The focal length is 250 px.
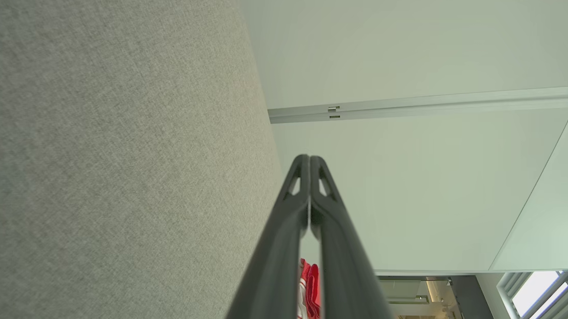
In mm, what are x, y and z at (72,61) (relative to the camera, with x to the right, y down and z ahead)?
(-102, -48, 120)

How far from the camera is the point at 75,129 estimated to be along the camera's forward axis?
12.3 cm

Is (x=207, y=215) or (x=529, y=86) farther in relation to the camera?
(x=529, y=86)

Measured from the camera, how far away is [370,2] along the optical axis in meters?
0.572

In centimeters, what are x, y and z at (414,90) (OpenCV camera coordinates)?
(37.5, -19.8, 68.1)

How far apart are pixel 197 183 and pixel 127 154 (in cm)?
6.9

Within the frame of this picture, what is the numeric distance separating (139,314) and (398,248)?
1147 millimetres

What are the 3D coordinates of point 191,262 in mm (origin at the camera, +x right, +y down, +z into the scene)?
(-75, 84, 208)

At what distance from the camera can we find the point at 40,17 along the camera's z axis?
10.5 centimetres

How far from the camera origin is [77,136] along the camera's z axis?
124 millimetres

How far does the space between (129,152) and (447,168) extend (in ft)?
3.056

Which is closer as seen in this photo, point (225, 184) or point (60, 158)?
point (60, 158)

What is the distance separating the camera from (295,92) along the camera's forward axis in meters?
0.744

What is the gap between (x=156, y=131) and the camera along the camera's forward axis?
0.559ft

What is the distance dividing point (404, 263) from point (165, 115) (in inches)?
50.25

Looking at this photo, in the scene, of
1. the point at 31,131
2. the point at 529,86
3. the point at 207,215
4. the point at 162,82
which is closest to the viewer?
the point at 31,131

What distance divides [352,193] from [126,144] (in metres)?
0.900

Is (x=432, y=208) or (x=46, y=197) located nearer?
(x=46, y=197)

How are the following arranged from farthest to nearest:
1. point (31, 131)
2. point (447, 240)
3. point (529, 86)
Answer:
point (447, 240)
point (529, 86)
point (31, 131)

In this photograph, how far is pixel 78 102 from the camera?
0.123 meters

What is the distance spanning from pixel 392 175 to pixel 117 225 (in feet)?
2.881

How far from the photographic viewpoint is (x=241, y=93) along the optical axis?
0.987ft

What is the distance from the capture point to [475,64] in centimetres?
62.0
